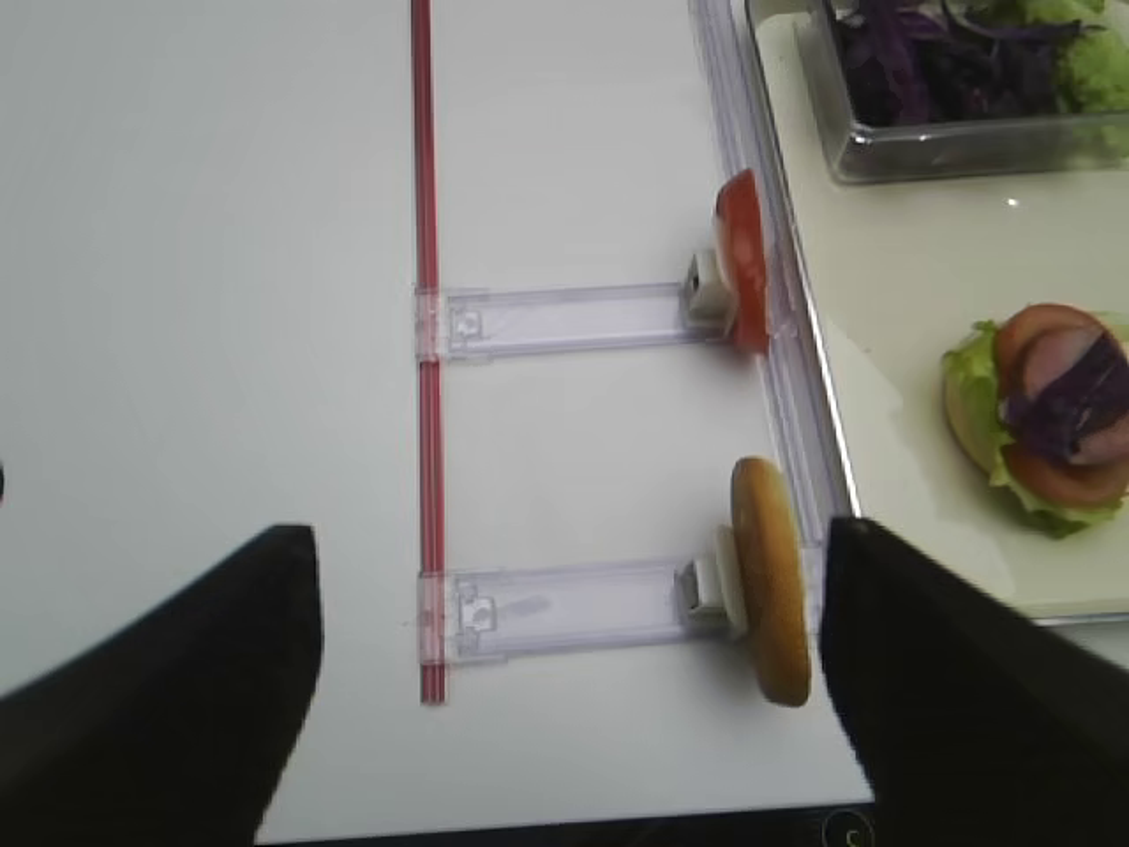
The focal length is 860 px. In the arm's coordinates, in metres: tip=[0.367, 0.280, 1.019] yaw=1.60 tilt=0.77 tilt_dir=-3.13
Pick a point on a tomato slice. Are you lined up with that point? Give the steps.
Tomato slice: pixel (738, 207)
Going straight down, the gripper lands at: (550, 690)
Gap right in the picture ≈ 0.083 m
Gap up in the picture ≈ 0.200 m
Picture right, in the arm's axes = (cos(yaw), sin(yaw)) = (cos(1.60), sin(1.60)) = (-0.029, 1.000)
Picture up, in the arm's axes = (-sin(yaw), cos(yaw)) = (-1.000, -0.029)
Move = gap right × picture right + gap up × picture up = 0.083 × (-0.029, 1.000) + 0.200 × (-1.000, -0.029) = (-0.202, 0.077) m
Target = tip + move = (0.367, 0.280) + (-0.202, 0.077) = (0.165, 0.357) m
Distance to move = √((-0.202)² + 0.077²) = 0.216 m
Lined up (within 0.02 m)? 0.216 ≥ 0.02, so no
